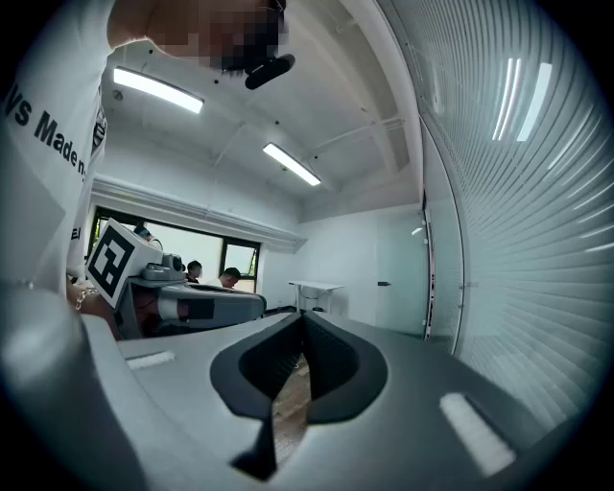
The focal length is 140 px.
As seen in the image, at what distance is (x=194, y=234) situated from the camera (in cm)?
239.0

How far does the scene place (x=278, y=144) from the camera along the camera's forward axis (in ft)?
7.002

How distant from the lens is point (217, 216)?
211.3 cm

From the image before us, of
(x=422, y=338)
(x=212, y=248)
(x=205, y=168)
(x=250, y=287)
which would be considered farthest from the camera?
(x=250, y=287)

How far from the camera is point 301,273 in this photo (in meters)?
3.676

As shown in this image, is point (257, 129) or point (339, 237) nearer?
point (257, 129)

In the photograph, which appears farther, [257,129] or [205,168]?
[205,168]

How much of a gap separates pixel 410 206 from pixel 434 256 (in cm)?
133.0

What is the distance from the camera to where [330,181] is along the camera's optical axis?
9.914 ft

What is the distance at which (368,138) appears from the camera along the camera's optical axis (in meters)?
2.075

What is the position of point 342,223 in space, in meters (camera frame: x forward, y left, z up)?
(3.165, -0.816, 0.404)

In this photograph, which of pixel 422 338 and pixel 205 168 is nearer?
pixel 422 338

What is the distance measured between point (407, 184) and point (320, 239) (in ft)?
7.215

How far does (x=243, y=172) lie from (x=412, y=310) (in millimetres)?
4087

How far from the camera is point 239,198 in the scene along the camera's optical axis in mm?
2736

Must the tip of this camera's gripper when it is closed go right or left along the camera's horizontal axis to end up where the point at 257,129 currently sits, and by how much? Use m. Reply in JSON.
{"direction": "left", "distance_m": 0.703}

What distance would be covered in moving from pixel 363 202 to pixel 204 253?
3405 mm

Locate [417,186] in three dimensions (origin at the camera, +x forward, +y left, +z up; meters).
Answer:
(2.081, -1.960, 0.969)

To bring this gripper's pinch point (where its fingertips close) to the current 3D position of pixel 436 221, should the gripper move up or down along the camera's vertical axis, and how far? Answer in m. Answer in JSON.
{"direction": "up", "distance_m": 0.256}

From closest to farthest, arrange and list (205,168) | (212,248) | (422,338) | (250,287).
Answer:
(422,338) < (205,168) < (212,248) < (250,287)

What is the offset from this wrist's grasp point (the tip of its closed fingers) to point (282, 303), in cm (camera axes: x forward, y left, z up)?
(344.9, 57.6, -152.7)

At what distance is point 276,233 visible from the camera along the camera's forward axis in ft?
10.210

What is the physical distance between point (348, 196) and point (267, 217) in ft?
6.327

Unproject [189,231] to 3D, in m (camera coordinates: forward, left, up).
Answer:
(2.316, 2.171, 0.197)

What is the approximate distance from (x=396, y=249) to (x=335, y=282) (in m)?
1.405

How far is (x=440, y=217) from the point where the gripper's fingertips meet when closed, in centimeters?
138.9

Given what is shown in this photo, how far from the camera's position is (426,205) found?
6.369 feet
